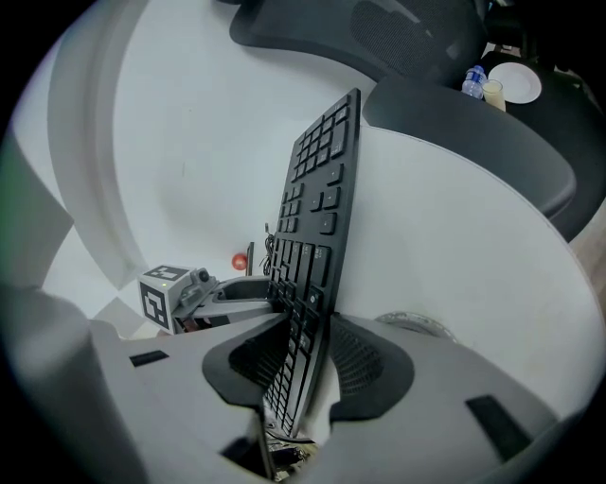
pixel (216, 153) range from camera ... 35.2 centimetres
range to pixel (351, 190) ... 10.3 centimetres
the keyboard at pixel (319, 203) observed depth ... 12.0 centimetres
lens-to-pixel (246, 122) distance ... 31.7 centimetres
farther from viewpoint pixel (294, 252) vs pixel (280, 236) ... pixel (280, 236)
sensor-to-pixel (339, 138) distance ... 10.9 centimetres
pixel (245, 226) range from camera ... 56.4 centimetres
